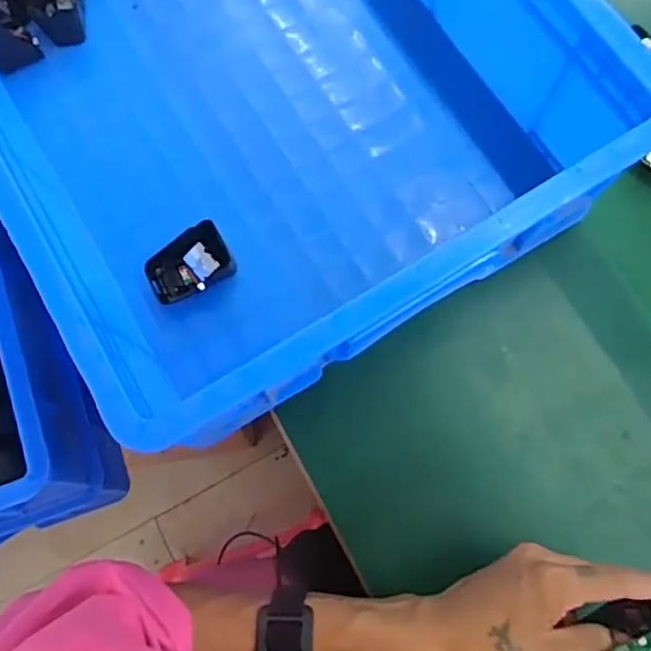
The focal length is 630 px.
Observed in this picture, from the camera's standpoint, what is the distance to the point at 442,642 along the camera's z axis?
14.85 inches

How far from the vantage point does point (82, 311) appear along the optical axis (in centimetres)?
36.8

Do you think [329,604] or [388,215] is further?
[388,215]

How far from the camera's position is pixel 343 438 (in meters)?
0.50

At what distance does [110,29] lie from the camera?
0.58 meters

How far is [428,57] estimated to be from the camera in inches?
22.42

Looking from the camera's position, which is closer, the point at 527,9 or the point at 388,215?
the point at 527,9

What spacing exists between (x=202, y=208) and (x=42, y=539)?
34.65 inches

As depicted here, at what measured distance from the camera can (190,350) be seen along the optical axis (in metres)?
0.50

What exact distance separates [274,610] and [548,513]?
0.22m

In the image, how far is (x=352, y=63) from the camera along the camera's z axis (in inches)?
21.49

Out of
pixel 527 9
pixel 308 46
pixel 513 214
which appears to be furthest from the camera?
pixel 308 46

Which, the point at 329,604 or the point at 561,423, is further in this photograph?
the point at 561,423

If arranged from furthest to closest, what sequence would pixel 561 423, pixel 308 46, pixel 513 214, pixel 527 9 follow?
1. pixel 308 46
2. pixel 561 423
3. pixel 527 9
4. pixel 513 214

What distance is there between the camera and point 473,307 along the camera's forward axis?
1.721ft

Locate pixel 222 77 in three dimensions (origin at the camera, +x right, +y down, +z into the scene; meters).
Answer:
(-0.091, -0.219, 0.557)

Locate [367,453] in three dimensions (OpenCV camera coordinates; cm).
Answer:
(3.3, 10.1, 50.0)

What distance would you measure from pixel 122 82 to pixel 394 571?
0.47 metres

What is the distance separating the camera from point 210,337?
0.50 meters

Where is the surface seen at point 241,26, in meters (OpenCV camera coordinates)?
(-0.076, -0.268, 0.565)

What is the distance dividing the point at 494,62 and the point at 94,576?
477 mm

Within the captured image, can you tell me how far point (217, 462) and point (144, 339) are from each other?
2.475ft
